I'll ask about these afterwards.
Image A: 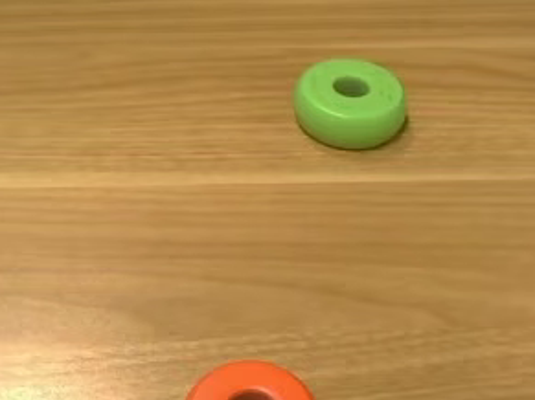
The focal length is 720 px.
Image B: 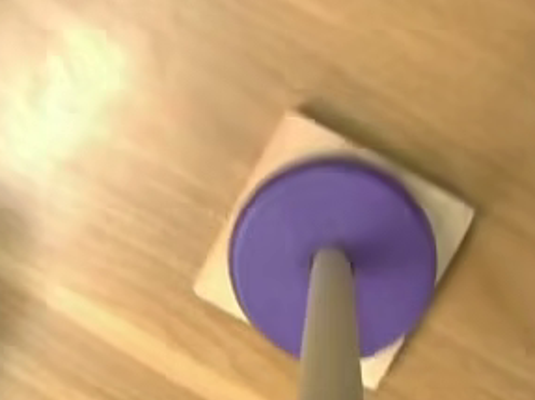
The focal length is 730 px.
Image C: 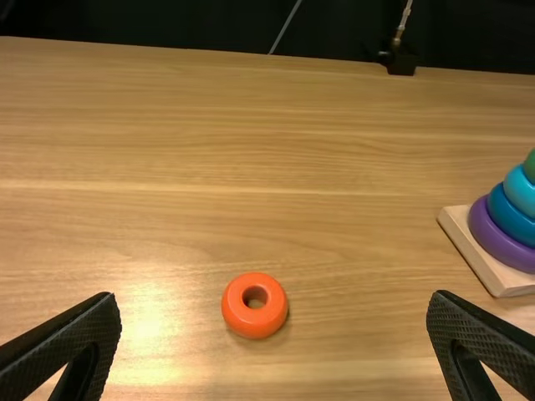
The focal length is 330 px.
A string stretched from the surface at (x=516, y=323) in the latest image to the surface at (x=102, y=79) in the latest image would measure 52.8 centimetres.
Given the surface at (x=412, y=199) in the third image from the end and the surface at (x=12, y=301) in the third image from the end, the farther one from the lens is the surface at (x=412, y=199) in the third image from the end.
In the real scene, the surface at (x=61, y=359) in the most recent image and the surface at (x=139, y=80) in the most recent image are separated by 46.4 centimetres, point to point.
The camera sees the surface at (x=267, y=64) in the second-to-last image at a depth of 29.7 centimetres.
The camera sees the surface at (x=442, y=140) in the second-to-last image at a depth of 29.5 centimetres.
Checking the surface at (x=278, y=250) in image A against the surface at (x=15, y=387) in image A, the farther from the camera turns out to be the surface at (x=278, y=250) in image A.
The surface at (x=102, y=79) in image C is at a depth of 44.8 centimetres.
